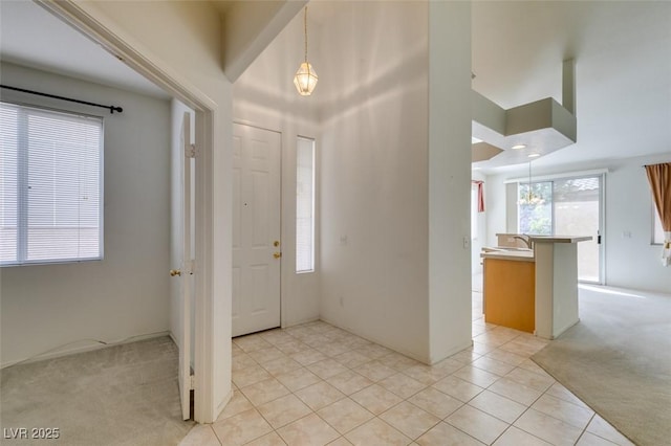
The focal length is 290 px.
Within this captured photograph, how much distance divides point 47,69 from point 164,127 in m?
1.04

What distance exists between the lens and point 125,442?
5.70 ft

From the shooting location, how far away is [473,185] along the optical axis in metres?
7.88

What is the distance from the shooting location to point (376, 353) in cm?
290

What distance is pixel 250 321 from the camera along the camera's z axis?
11.1 feet

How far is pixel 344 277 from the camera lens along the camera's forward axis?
3564 millimetres

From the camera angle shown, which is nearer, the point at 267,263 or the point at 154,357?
the point at 154,357

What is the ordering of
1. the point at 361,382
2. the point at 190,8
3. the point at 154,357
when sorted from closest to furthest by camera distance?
the point at 190,8 < the point at 361,382 < the point at 154,357

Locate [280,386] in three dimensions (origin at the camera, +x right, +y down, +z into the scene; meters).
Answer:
(-0.43, 1.28, 2.29)

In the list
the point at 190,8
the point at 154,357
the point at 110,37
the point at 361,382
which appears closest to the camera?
the point at 110,37

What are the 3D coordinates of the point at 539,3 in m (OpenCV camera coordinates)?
(1.77, -1.91, 2.54)

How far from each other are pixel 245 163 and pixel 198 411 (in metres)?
2.39

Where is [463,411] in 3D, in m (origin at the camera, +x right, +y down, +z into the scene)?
(0.86, 1.27, 1.97)

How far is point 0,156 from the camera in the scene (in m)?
2.63

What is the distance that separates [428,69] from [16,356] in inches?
178

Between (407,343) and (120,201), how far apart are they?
3358mm

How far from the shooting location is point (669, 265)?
577 centimetres

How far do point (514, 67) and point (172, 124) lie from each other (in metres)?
4.06

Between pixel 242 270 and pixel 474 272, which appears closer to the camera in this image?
pixel 242 270

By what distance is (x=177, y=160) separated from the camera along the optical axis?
3.12m

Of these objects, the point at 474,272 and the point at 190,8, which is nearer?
the point at 190,8

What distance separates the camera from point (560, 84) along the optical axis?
383cm

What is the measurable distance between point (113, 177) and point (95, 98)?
2.73 ft
